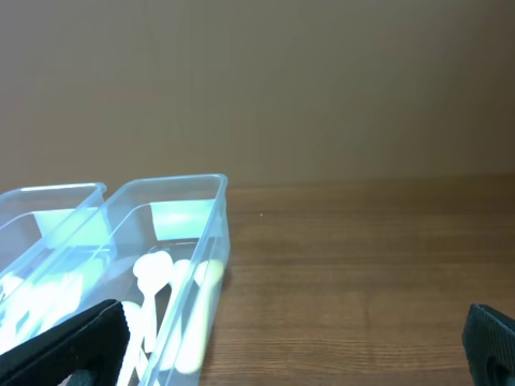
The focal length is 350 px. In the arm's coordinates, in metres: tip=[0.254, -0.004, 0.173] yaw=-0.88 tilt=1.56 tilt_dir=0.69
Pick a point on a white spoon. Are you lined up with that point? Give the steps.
White spoon: at (153, 266)
Spot straight below the gripper: below the image
Gap right in the image ≈ -0.176 m
Gap up in the image ≈ 0.255 m
Image right, in the arm's axes = (cos(yaw), sin(yaw)) = (cos(-0.88), sin(-0.88)) = (0.637, -0.771)
Image up, in the arm's axes = (-sin(yaw), cos(yaw)) = (0.771, 0.637)
Move = gap right × image right + gap up × image up = -0.176 × (0.637, -0.771) + 0.255 × (0.771, 0.637) = (0.084, 0.298) m
Goal = tip + move = (0.254, -0.004) + (0.084, 0.298) = (0.338, 0.294) m
Length of the move = √(0.084² + 0.298²) = 0.310 m
Lined up (within 0.02 m)? 0.310 ≥ 0.02, so no
